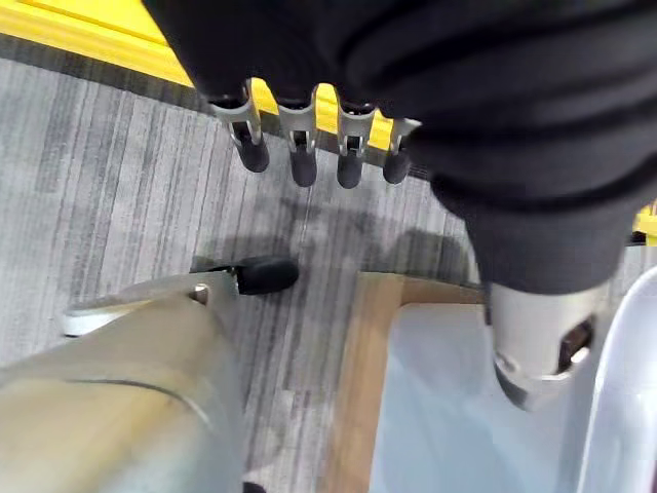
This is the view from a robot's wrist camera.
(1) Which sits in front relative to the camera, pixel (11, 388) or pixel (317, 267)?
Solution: pixel (11, 388)
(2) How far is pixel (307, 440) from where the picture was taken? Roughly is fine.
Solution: about 62 cm
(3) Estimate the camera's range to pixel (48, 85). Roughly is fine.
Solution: about 53 cm
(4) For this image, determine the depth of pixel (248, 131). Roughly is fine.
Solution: about 14 cm
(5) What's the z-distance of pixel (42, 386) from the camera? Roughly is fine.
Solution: about 12 cm
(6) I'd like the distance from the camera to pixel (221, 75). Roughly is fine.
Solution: about 9 cm
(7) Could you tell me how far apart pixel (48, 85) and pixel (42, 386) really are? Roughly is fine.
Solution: about 65 cm
